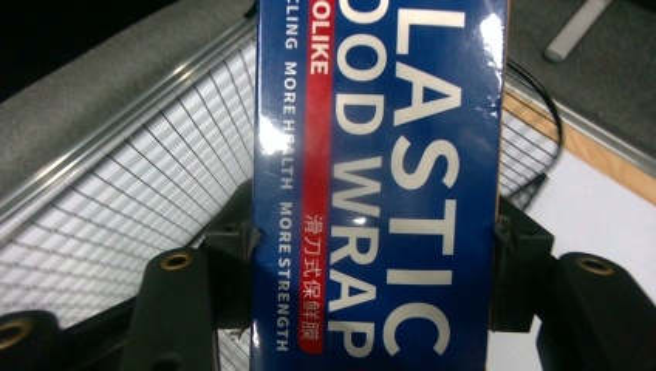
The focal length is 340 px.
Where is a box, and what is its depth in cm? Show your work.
Location: (381, 68)
Edges: (254, 182), (495, 188)
Apparent span = √((495 - 254)² + (188 - 182)²) = 241 px
True span ≈ 4.6 cm
Depth = focal length × true span / apparent span = 340 × 4.6 / 241 = 6.5 cm
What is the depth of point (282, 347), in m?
0.066
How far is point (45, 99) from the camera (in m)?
1.019
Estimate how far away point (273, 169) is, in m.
0.062
